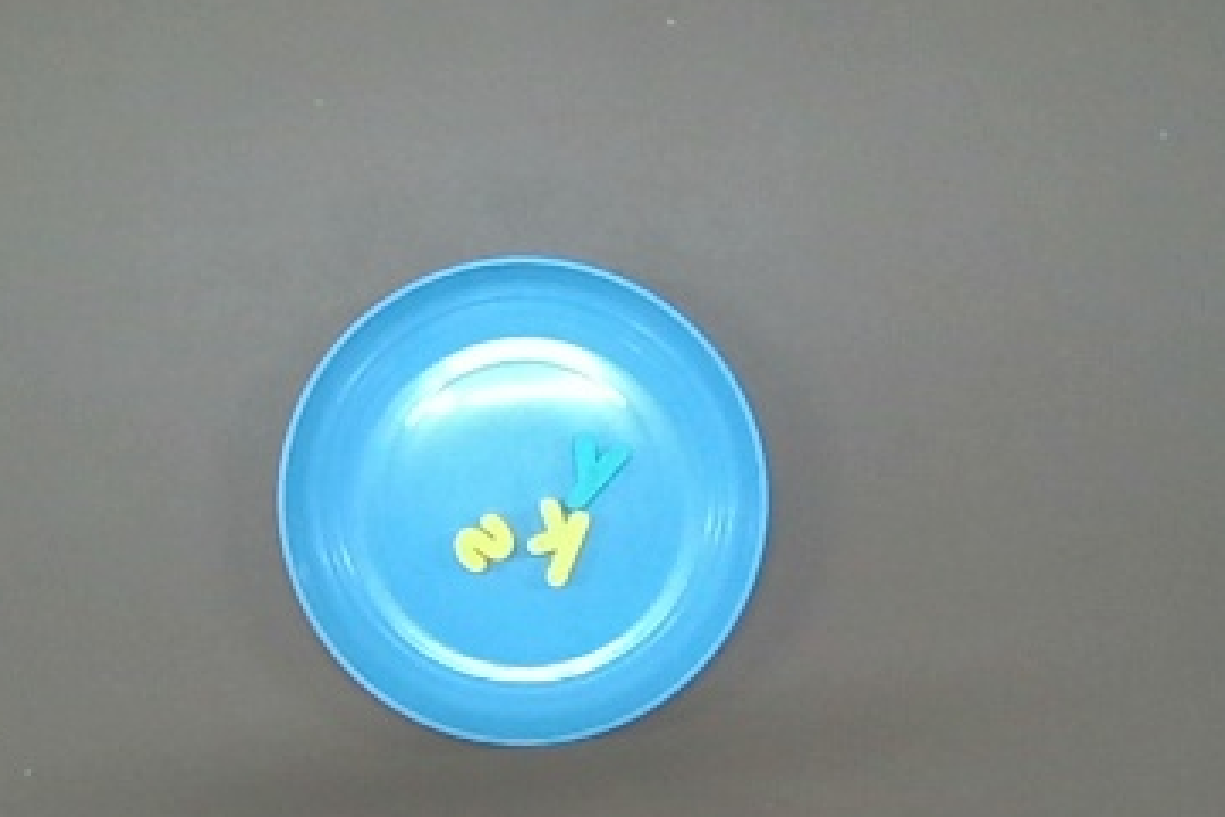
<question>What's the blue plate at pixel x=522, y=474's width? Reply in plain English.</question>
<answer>19.7 cm, roughly.</answer>
